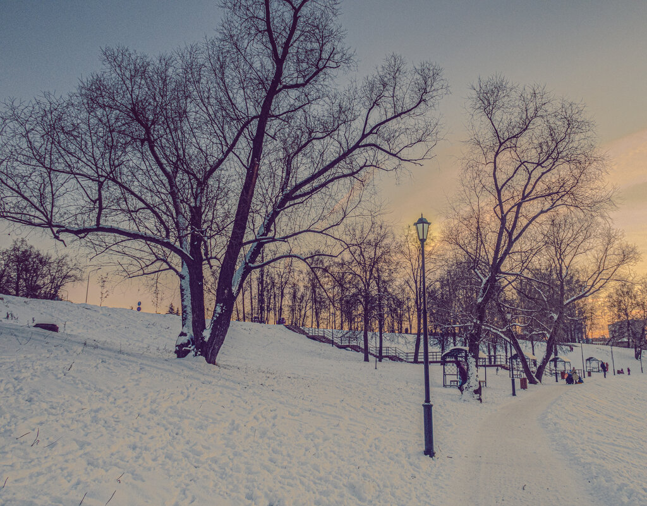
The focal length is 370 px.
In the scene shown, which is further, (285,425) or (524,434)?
(524,434)

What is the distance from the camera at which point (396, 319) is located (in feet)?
45.5

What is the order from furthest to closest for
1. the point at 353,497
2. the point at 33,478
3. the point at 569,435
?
1. the point at 569,435
2. the point at 353,497
3. the point at 33,478

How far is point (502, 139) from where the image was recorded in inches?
673

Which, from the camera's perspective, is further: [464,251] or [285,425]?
[464,251]

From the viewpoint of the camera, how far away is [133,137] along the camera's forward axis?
989 centimetres

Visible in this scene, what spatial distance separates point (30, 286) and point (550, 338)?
1885 inches

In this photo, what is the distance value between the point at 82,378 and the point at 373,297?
909cm

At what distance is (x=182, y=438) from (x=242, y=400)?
98.2 inches

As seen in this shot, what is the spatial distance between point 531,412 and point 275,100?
46.3 feet

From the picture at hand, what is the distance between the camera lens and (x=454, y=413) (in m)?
12.4

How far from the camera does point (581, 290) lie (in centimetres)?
2780

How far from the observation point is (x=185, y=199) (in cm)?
960

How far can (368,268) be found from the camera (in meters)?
12.0

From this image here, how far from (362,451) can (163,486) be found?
3932 millimetres

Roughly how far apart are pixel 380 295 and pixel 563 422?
6.77 m

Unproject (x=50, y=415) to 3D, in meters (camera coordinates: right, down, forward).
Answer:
(-3.87, 2.30, 5.26)

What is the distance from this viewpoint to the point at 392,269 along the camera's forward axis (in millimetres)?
25000

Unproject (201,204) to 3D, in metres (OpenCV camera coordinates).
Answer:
(-3.23, -1.28, 9.88)

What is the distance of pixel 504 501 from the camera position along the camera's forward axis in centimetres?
561

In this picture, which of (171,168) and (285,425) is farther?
(171,168)

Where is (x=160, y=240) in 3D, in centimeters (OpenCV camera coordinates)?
(-451, -33, 1027)

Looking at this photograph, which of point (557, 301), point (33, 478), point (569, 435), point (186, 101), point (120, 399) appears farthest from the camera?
point (557, 301)
